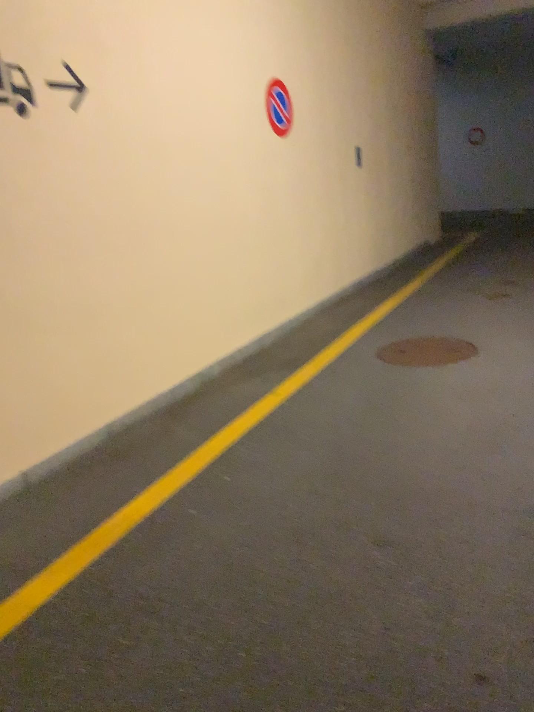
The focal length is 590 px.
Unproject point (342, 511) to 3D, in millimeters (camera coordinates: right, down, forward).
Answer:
(337, 722, 2605)

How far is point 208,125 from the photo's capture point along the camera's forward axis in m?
4.53

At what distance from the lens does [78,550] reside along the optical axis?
8.34 ft

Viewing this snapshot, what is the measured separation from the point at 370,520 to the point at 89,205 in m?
2.39

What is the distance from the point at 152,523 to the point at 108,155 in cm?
224

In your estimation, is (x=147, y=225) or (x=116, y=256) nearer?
(x=116, y=256)

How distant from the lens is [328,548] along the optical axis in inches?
92.7

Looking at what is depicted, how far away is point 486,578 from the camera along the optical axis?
2078mm

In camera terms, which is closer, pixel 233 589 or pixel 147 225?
pixel 233 589

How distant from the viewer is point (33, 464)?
3.26 metres

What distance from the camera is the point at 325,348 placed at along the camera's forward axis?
4.99 meters

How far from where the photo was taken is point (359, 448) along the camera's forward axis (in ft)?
10.4

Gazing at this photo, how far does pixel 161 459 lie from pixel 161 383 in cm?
92

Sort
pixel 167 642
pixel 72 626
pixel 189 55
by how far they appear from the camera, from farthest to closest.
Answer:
1. pixel 189 55
2. pixel 72 626
3. pixel 167 642

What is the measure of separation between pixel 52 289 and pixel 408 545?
2285 millimetres

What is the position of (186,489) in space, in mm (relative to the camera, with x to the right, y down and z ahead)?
(-400, 711, 2969)

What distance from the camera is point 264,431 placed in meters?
3.56

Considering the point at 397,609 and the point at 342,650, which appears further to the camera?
the point at 397,609

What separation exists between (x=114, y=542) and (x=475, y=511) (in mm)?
1553

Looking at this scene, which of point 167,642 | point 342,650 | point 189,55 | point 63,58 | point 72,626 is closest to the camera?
point 342,650

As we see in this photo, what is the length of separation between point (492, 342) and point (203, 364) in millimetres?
2307

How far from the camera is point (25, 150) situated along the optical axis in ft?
10.2

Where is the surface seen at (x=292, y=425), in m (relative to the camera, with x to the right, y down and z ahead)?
(0.16, 0.47, 3.59)
